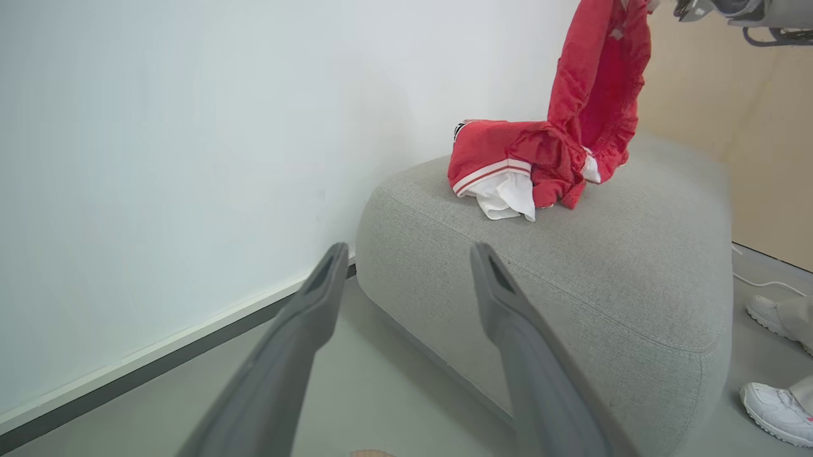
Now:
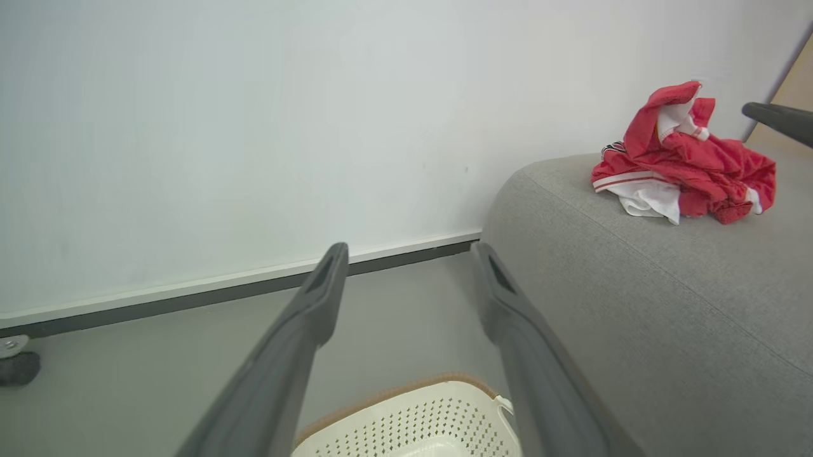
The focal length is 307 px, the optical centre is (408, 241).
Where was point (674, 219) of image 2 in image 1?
[531, 215]
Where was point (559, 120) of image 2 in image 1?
[410, 126]
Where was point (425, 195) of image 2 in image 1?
[280, 230]
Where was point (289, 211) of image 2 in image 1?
[85, 297]
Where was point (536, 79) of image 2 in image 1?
[375, 86]
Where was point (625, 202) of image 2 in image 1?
[484, 205]
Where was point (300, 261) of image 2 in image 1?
[125, 355]
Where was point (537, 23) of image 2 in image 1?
[362, 26]
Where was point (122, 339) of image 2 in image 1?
out of view
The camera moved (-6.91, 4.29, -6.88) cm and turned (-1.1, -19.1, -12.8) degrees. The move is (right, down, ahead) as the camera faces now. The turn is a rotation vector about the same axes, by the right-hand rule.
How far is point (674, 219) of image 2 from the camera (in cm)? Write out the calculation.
Match in image 1: (531, 215)
Lens distortion: too large to triangulate
Depth by eye ≈ 41.0 cm
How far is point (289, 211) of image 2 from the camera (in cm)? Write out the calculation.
Match in image 1: (85, 297)
Lens distortion: too large to triangulate
Depth by eye ≈ 59.3 cm
